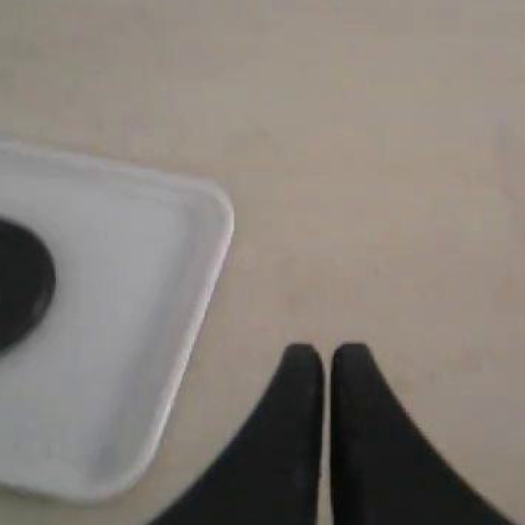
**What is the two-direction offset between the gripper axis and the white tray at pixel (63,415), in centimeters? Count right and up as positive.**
[-13.8, -16.1]

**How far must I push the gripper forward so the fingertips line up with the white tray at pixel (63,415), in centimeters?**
21.1

